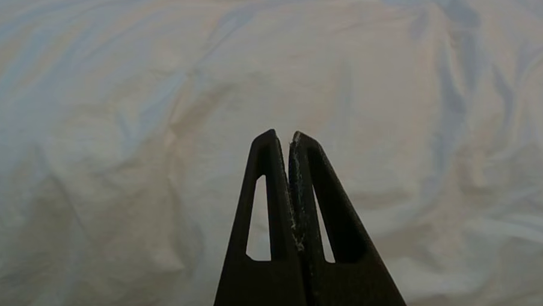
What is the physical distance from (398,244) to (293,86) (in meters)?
0.203

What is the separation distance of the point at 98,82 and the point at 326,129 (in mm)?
268

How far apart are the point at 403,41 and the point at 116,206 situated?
0.388 meters

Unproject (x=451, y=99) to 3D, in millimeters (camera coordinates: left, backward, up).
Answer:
(-197, -432, 58)

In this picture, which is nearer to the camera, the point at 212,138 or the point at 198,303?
the point at 212,138

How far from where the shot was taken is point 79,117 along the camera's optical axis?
0.429 metres

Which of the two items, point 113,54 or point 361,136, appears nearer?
point 361,136

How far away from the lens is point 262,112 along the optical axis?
42.9 cm

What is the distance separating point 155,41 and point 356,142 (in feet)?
0.910

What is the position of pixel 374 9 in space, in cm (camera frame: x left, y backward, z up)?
(-14.2, -54.5, 19.8)

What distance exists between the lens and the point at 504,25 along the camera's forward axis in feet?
1.650

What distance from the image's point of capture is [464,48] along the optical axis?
47.2 cm

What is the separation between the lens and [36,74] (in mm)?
456

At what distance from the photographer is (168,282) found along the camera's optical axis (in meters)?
0.461

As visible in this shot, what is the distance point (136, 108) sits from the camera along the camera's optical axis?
434 millimetres

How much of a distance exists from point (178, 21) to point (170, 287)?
1.118ft

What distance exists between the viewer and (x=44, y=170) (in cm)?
41.1

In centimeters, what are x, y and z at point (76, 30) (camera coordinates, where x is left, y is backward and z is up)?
(25.1, -49.4, 15.7)

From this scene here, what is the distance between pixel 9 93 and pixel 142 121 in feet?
0.547

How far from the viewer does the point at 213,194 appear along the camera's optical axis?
419 millimetres
